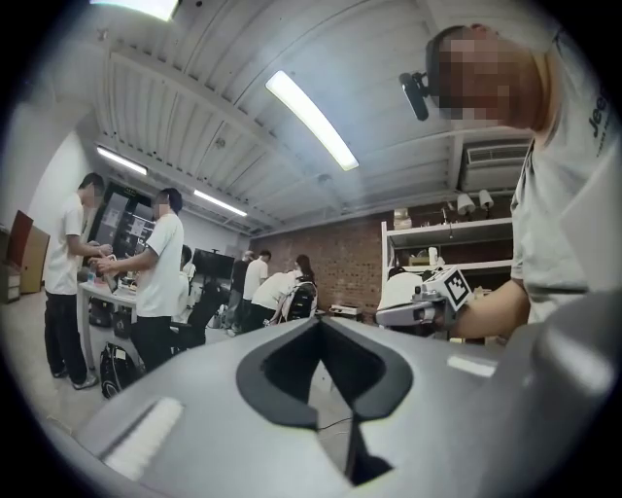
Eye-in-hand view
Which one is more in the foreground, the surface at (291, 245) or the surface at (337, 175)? the surface at (337, 175)
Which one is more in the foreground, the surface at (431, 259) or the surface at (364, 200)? the surface at (431, 259)
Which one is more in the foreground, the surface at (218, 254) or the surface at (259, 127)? the surface at (259, 127)
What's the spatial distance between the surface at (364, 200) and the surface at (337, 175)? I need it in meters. ~0.8 metres
